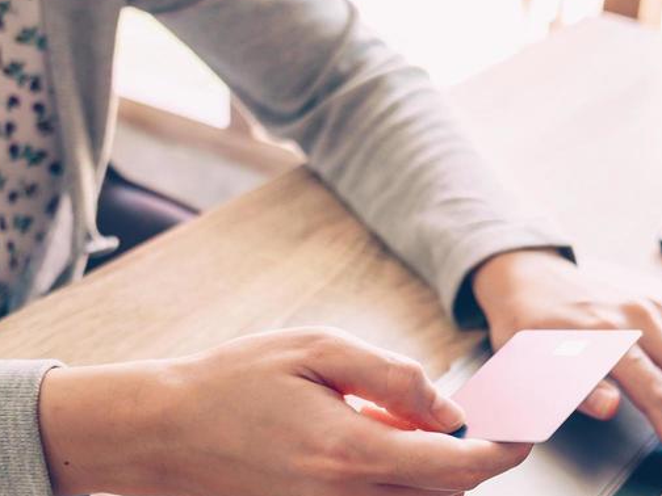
depth at the pink credit card at [537, 382]: 20.4 inches
